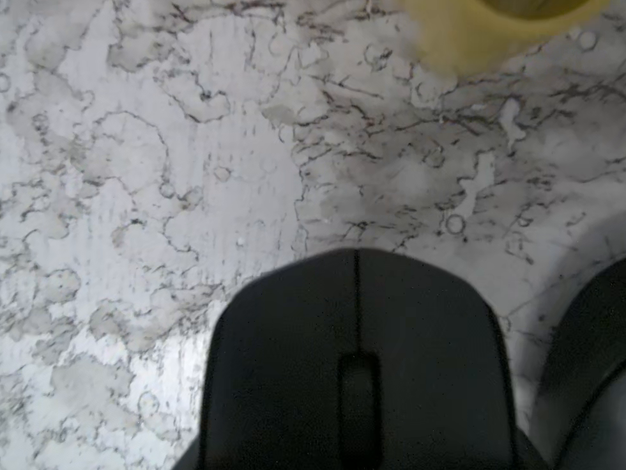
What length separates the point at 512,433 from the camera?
0.228 feet

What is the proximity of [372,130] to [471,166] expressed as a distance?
0.029m

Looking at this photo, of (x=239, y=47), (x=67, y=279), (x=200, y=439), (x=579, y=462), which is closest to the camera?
(x=200, y=439)

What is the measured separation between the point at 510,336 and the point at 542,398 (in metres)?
0.017

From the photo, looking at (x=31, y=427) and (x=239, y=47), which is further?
(x=31, y=427)

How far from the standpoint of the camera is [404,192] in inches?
4.70

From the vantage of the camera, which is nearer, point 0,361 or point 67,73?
point 67,73

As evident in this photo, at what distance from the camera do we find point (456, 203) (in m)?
0.117

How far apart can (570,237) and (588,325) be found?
0.022m

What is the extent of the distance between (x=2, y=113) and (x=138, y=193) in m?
0.047

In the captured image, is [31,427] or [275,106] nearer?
[275,106]

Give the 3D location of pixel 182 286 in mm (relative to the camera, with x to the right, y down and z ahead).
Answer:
(-39, 14, 137)

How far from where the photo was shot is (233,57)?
0.400ft

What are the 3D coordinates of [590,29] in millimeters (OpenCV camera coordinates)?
(72, -49, 103)

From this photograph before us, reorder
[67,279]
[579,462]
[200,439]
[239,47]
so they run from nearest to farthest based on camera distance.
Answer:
[200,439], [579,462], [239,47], [67,279]

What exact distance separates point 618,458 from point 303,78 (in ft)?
0.388

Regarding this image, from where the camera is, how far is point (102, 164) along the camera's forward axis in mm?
135

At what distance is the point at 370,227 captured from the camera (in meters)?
0.123

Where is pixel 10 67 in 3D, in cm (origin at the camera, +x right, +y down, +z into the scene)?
(-8.9, -4.7, 13.5)

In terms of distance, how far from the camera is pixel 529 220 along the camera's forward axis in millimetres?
114

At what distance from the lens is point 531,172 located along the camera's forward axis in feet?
0.366

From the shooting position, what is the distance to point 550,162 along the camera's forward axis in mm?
110
